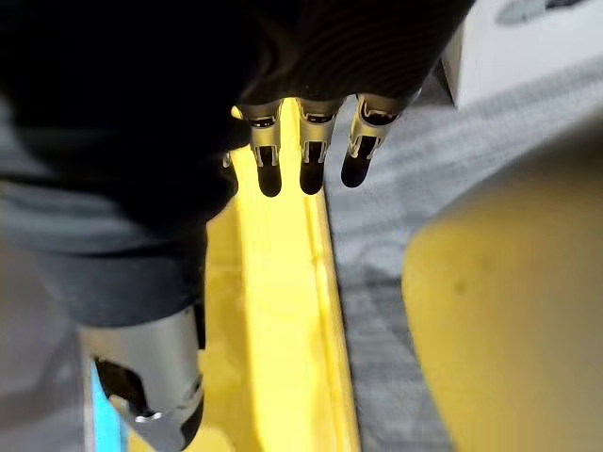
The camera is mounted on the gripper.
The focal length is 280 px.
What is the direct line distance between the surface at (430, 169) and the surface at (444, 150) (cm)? 4.1
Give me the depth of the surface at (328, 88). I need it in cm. 7.5
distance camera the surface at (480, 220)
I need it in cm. 13.6
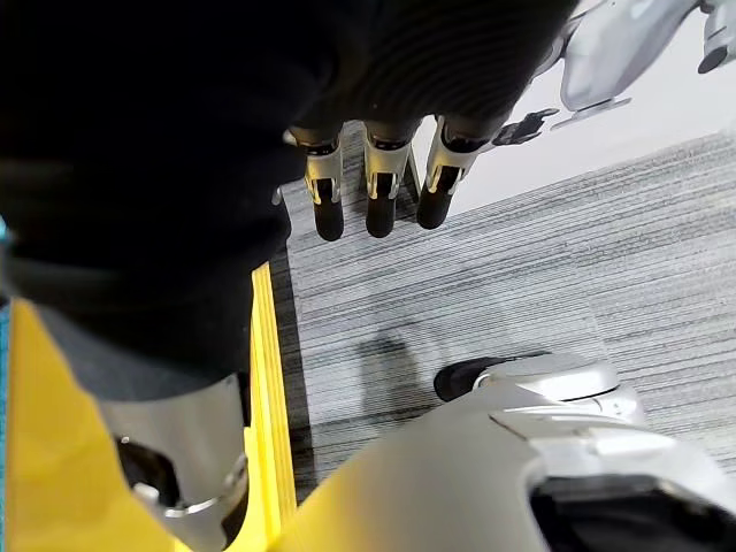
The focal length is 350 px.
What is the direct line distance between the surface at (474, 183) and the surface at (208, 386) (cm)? 50.3
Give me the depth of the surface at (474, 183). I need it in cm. 49.2
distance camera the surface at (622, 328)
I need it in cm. 46.2
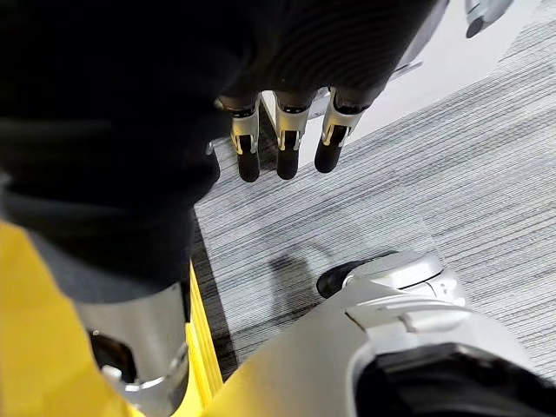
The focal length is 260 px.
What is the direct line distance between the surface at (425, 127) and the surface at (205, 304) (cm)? 62.0
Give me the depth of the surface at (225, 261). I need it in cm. 62.5
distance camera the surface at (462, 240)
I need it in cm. 47.1
